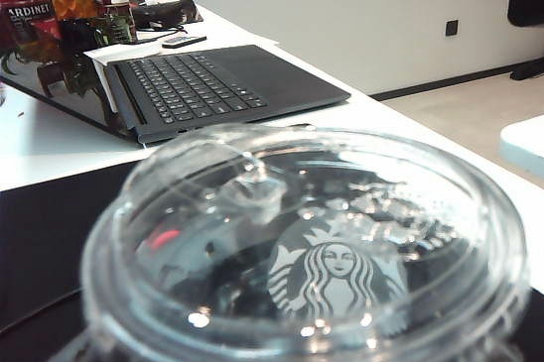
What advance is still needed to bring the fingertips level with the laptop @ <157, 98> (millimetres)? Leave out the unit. 387
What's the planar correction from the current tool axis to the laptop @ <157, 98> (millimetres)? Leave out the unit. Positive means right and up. -174, -97
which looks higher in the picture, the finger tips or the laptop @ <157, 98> the laptop @ <157, 98>
